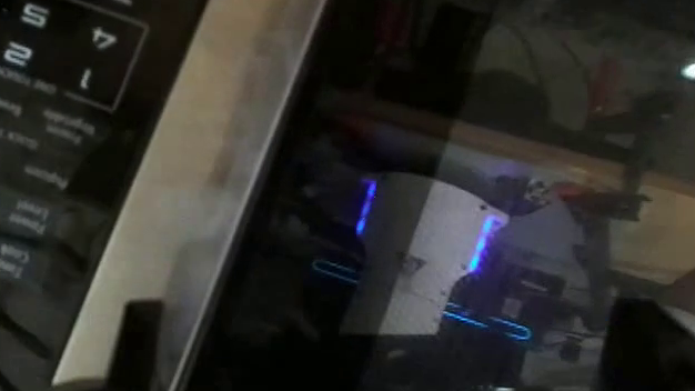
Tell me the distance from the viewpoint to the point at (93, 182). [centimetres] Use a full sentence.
Relative to the camera, the point at (93, 182) sits at a depth of 20 cm.

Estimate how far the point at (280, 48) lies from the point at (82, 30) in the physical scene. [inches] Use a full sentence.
Measured in 3D, the distance from the point at (82, 30) to the point at (280, 48) is 2 in.

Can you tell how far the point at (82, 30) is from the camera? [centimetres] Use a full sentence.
From the lens, the point at (82, 30) is about 20 cm away.

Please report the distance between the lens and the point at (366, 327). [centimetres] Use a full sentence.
The camera is separated from the point at (366, 327) by 20 cm.

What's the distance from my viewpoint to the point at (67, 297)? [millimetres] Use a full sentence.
Relative to the camera, the point at (67, 297) sits at a depth of 192 mm.

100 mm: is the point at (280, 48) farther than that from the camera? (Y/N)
Y.

